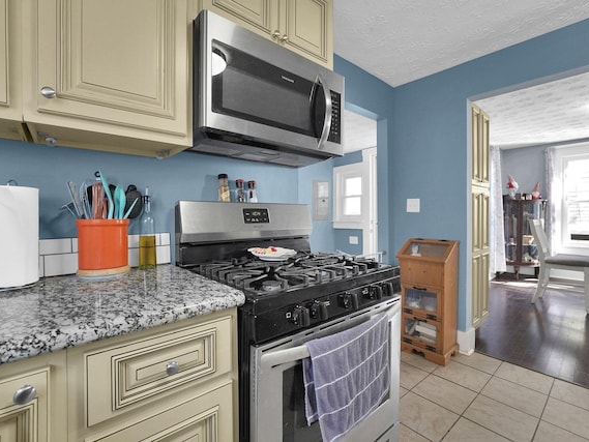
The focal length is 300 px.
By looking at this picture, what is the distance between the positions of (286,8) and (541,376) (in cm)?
281

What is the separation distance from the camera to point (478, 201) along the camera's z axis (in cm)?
266

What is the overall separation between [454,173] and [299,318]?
2193mm

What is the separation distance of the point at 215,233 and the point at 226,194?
23cm

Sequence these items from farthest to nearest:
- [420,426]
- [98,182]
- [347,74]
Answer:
[347,74] → [420,426] → [98,182]

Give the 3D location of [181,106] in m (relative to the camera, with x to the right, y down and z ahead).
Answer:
(-0.42, -0.43, 1.11)

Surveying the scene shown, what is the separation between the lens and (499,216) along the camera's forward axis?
5.32 meters

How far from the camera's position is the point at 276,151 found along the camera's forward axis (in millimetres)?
1490

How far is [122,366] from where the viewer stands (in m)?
0.68

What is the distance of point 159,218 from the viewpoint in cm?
138

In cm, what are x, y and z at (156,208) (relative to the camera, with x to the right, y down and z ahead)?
(-64, -6, 137)

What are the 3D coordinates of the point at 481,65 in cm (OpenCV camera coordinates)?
(149, -123, 236)

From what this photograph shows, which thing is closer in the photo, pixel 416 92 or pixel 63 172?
pixel 63 172

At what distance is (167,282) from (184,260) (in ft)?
1.07

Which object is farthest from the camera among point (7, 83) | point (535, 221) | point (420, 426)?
point (535, 221)

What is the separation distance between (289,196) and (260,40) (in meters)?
0.87

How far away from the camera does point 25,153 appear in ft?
3.52

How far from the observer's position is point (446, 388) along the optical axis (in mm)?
1958

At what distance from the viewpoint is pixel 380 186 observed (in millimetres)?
2935

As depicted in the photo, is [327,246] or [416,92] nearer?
[416,92]

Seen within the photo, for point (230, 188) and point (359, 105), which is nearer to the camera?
point (230, 188)

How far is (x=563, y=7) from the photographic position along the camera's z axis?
179 cm

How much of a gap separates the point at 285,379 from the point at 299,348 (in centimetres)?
11
